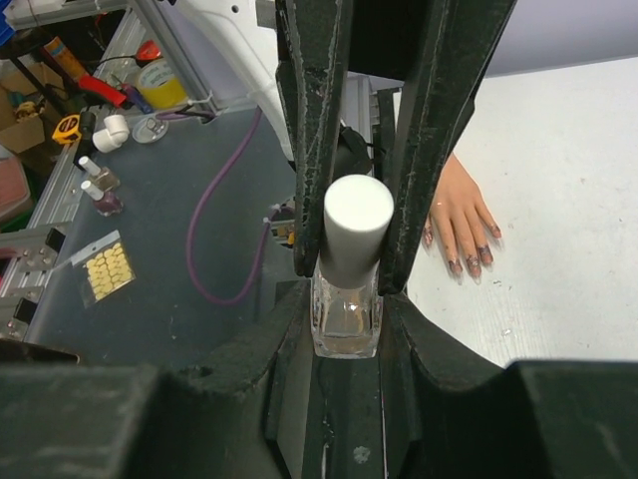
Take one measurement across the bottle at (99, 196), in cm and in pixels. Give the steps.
Real span ≈ 6.8 cm
Opposite edges: (84, 180), (116, 213)
Span in the image = √((116 − 84)² + (213 − 180)²) = 46 px
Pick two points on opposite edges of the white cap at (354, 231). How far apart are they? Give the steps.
Real span ≈ 1.3 cm
Opposite edges: (325, 229), (384, 234)
Span in the image = √((384 − 325)² + (234 − 229)²) = 59 px
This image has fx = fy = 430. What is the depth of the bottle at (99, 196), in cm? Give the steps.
Depth = focal length × real span / span in the image = 430 × 6.8 / 46 = 63.6 cm
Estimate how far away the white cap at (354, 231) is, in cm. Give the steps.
Depth = focal length × real span / span in the image = 430 × 1.3 / 59 = 9.5 cm
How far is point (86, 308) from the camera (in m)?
0.612
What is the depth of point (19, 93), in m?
2.151
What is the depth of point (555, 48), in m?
0.715
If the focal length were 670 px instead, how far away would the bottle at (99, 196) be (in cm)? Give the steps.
Depth = focal length × real span / span in the image = 670 × 6.8 / 46 = 99.0 cm
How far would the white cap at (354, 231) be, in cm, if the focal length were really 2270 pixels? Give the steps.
Depth = focal length × real span / span in the image = 2270 × 1.3 / 59 = 50.0 cm
